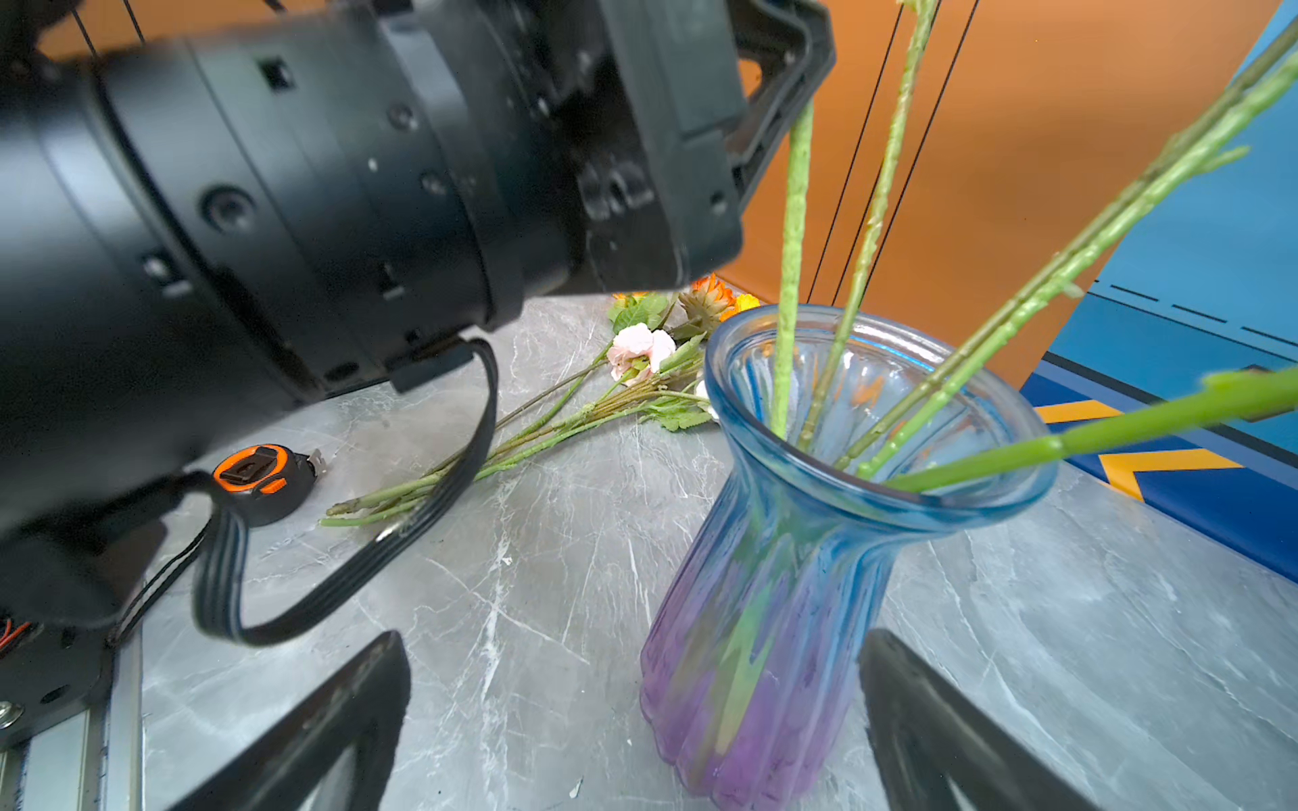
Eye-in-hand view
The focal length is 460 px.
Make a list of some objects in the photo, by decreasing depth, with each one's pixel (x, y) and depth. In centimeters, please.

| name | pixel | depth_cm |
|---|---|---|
| pink white flower | [633, 342] | 48.4 |
| blue purple glass vase | [748, 657] | 17.9 |

